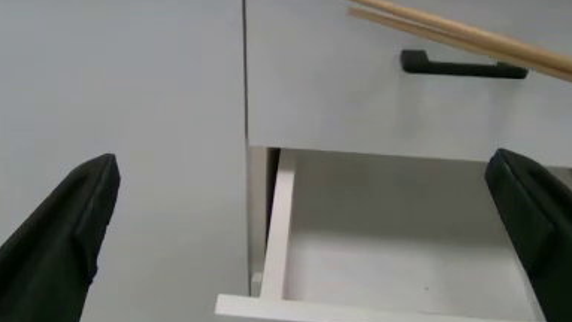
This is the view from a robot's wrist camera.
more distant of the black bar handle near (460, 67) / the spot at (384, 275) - the spot at (384, 275)
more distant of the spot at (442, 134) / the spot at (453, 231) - the spot at (453, 231)
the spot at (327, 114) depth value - 0.463 m
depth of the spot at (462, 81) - 0.438 m
